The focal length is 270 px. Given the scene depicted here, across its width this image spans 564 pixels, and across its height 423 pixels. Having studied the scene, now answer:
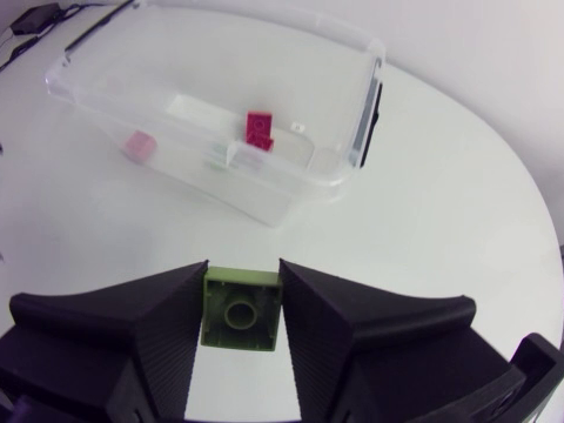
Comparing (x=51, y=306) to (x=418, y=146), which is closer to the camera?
(x=51, y=306)

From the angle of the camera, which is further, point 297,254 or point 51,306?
point 297,254

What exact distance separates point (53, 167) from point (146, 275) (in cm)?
24.3

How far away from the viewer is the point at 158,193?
1.012ft

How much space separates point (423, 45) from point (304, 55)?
271mm

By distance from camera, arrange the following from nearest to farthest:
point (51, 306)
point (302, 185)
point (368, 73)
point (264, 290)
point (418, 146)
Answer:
point (51, 306), point (264, 290), point (302, 185), point (368, 73), point (418, 146)

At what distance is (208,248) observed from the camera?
0.295 meters

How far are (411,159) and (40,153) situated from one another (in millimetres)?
607

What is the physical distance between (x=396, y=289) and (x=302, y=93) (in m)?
0.295

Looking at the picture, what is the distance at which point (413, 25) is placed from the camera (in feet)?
1.213

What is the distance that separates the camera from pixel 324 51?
35.5 cm

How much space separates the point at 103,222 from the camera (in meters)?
0.285

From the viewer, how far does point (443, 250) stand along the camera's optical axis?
33.4 cm

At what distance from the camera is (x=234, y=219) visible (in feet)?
1.019

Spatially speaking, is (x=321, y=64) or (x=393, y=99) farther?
(x=393, y=99)

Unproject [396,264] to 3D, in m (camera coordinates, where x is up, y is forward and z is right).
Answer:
(-0.069, 0.318, 0.148)

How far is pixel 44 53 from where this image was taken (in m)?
0.387

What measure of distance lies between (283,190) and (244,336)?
8.2cm

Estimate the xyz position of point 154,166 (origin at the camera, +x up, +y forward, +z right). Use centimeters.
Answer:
(5.7, 30.8, -16.1)

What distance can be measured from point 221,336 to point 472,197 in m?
0.456

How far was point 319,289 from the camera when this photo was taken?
0.211 ft

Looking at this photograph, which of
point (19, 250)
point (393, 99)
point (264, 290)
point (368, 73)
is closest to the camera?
point (264, 290)

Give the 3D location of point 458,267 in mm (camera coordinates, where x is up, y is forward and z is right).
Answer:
(-84, 328, 265)
